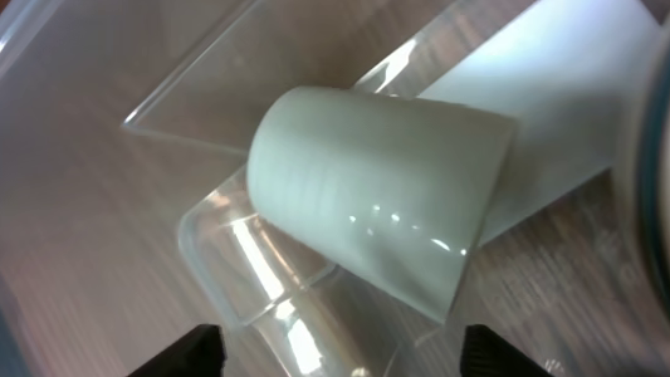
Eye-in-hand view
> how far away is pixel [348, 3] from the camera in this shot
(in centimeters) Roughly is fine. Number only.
20
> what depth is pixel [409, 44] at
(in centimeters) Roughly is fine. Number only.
19
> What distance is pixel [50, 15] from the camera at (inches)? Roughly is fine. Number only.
10
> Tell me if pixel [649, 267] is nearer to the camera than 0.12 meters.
nope
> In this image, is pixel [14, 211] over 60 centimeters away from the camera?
nope
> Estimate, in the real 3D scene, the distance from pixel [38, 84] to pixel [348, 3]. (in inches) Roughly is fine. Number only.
8
